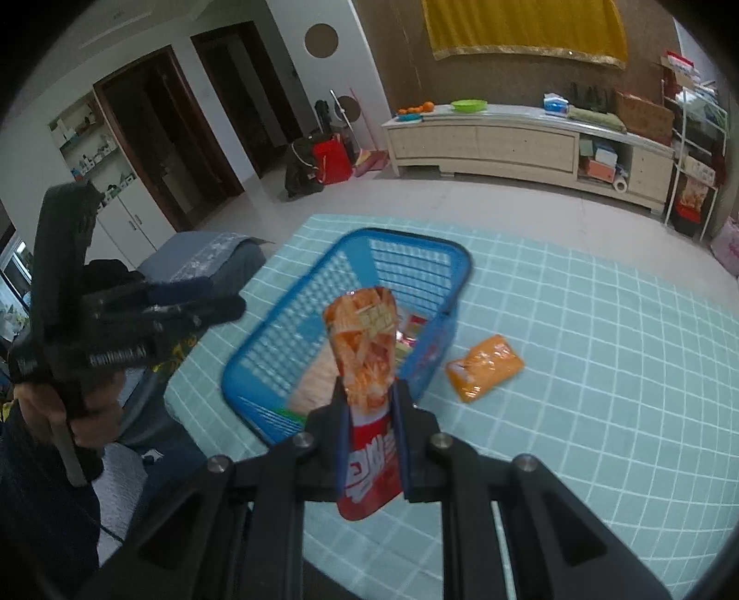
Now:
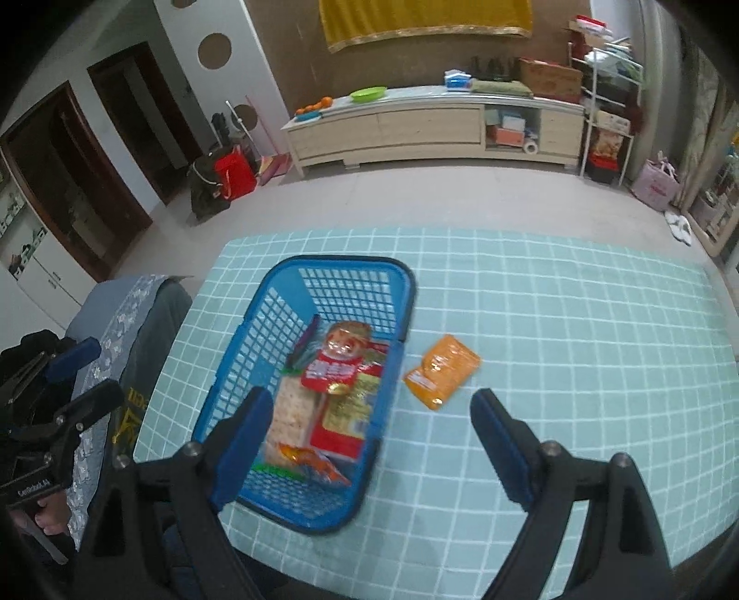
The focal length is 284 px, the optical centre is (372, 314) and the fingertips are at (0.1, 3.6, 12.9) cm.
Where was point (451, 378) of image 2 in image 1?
[490, 376]
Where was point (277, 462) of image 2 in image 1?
[301, 411]
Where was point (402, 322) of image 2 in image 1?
[450, 297]
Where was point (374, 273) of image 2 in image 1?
[438, 254]
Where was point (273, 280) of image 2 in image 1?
[344, 245]
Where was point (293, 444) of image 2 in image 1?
[320, 397]
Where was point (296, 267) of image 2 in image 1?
[368, 237]
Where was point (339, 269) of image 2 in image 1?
[406, 245]
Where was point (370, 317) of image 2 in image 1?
[428, 300]
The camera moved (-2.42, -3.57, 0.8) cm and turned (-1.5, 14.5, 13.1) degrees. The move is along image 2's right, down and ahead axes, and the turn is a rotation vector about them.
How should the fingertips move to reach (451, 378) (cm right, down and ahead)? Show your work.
Match in image 1: (490, 376)
Lens distortion: small
Without the rotation = (490, 376) rotated by (1.5, -14.5, -13.1) degrees = (422, 346)
Shift in y = 346 - 378 = -32 px
Pixels from centre = 346 - 314 = 32 px
Depth = (focal length * move down - pixels from centre * move ahead) / shift = (284 * (-3.57) - 32 * 0.8) / (-32) = (-1013.88 - 25.6) / (-32) = -1039.48 / (-32) = 32.5 cm
Right of the camera: about 9.5 cm
Down from the camera: about 7.7 cm
From the fingertips = (right, down, depth) - fingertips = (9.5, 7.7, 32.5) - (0.1, 3.6, 12.9) = (9.4, 4.1, 19.6) cm
Between the fingers? no
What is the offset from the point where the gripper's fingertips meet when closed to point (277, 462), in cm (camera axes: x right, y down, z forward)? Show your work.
Match in image 1: (301, 411)
Lens distortion: too large to triangulate
Depth by eye: about 24.6 cm
Right of the camera: about -9.5 cm
Down from the camera: about 14.9 cm
From the fingertips = (right, down, depth) - fingertips = (-9.5, 14.9, 24.6) - (0.1, 3.6, 12.9) = (-9.6, 11.3, 11.7) cm
Between the fingers? no
